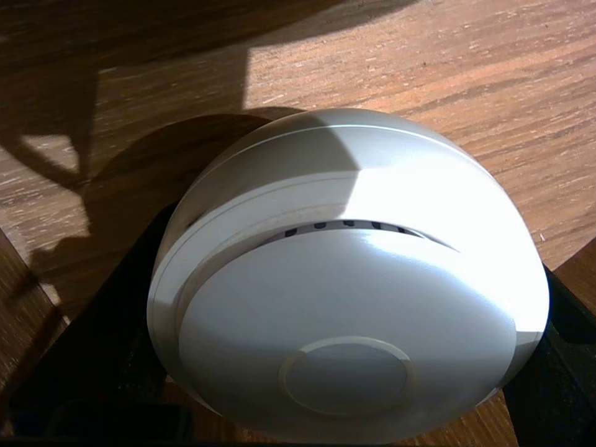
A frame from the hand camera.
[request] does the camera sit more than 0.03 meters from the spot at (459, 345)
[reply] Yes.
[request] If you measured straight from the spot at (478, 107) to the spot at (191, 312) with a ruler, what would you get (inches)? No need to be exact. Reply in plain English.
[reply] From the spot at (478, 107) to the spot at (191, 312) it is 5 inches.
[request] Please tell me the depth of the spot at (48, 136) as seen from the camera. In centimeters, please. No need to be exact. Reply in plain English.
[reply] The spot at (48, 136) is at a depth of 12 centimeters.
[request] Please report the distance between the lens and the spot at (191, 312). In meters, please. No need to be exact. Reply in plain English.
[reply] The spot at (191, 312) appears at a camera distance of 0.07 meters.
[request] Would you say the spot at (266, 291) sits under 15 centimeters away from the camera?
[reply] Yes.
